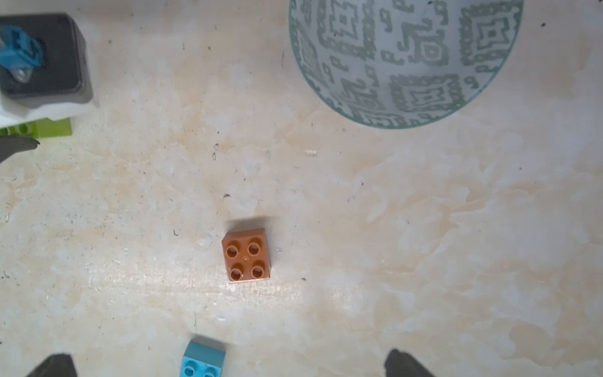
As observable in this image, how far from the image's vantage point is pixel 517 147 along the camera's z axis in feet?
0.84

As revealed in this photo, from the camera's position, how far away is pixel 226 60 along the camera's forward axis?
0.786ft

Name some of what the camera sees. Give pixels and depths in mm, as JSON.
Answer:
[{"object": "patterned bowl", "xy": [406, 2], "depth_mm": 222}]

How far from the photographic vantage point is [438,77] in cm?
22.4

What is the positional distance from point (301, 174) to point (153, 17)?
6.14 inches

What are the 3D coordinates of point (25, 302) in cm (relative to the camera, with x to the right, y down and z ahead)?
(-24.8, 9.7, 26.9)

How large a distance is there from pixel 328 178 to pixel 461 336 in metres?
0.14

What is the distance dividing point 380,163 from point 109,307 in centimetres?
24.6

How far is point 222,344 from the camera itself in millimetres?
279

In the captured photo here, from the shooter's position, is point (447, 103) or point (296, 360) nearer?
point (447, 103)

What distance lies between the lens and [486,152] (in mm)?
257

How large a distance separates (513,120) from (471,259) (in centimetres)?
9.1

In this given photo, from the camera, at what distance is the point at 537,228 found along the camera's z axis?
10.48 inches

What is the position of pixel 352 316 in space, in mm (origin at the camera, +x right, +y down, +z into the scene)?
(35, 89, 276)

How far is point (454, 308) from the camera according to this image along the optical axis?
27.5 cm

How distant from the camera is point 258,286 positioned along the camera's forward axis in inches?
10.67

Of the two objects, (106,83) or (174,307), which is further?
(174,307)

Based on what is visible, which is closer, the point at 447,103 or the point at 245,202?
the point at 447,103
